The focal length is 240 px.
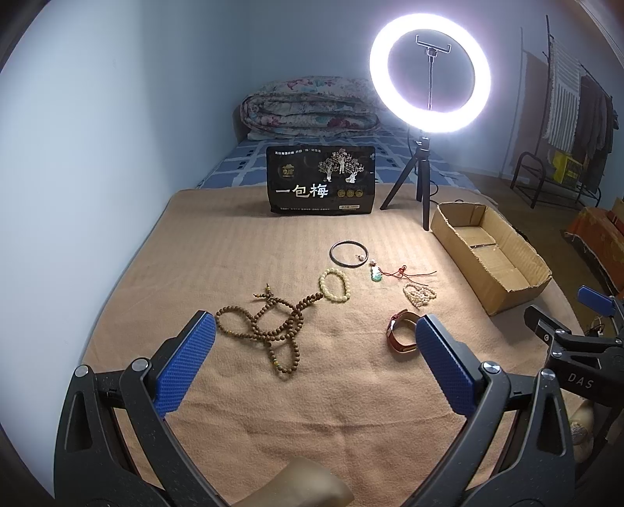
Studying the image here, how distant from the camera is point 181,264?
412 millimetres

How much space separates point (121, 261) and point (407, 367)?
0.565 meters

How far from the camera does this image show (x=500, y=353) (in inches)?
9.95

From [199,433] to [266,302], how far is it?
219mm

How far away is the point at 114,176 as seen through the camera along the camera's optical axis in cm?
36.0

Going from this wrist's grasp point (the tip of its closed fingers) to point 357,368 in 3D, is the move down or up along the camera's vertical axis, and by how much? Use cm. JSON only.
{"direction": "down", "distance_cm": 11.8}

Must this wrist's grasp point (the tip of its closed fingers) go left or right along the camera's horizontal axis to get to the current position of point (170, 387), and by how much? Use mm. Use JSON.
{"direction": "left", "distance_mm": 51}

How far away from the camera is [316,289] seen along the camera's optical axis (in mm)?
374

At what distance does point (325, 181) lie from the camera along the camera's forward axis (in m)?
0.504

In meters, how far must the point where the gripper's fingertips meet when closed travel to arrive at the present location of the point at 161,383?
0.088

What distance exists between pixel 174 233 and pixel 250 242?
0.201m

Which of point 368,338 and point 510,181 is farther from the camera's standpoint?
point 510,181

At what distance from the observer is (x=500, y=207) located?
4.125 ft

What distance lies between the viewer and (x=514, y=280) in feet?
1.137

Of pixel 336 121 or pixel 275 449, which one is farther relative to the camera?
pixel 336 121

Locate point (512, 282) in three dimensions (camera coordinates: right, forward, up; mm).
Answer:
(388, 344, -71)

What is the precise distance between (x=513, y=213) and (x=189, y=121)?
6.108ft

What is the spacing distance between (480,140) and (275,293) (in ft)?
6.933

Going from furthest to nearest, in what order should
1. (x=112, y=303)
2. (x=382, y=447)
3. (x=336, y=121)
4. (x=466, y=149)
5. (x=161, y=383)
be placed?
(x=466, y=149)
(x=336, y=121)
(x=112, y=303)
(x=382, y=447)
(x=161, y=383)

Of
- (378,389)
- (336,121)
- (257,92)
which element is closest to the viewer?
(378,389)

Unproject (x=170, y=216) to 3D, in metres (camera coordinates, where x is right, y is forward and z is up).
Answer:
(-0.369, 0.542, 0.077)

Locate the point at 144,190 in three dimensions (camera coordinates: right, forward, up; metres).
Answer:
(-0.414, 0.472, 0.137)

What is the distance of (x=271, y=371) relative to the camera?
0.883 ft

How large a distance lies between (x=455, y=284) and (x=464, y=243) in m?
0.073

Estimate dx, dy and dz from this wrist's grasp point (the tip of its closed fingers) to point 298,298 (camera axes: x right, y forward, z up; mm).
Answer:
(-23, 229, -44)

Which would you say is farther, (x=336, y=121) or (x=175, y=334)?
(x=336, y=121)

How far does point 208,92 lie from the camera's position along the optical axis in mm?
735
